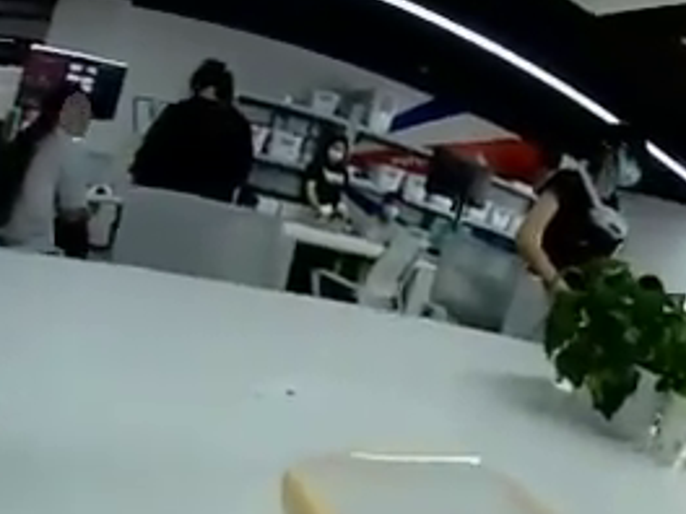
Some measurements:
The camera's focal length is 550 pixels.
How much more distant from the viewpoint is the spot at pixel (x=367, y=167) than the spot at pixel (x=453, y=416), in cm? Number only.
545.0
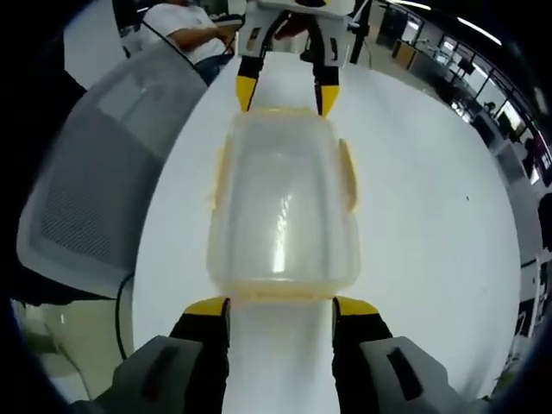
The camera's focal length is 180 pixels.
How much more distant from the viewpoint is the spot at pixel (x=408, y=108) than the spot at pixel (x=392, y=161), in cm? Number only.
8.9
